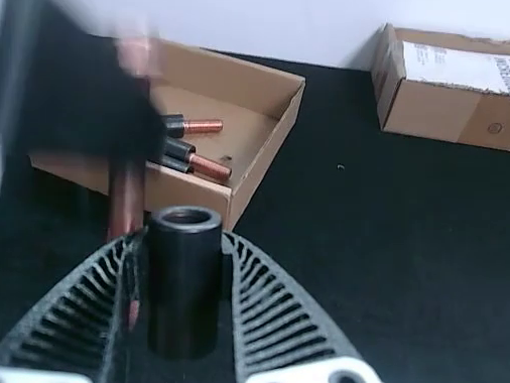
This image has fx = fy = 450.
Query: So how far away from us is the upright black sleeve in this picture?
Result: 12.3 cm.
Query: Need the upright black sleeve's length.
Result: 4.4 cm.
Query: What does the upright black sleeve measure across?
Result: 2.1 cm.
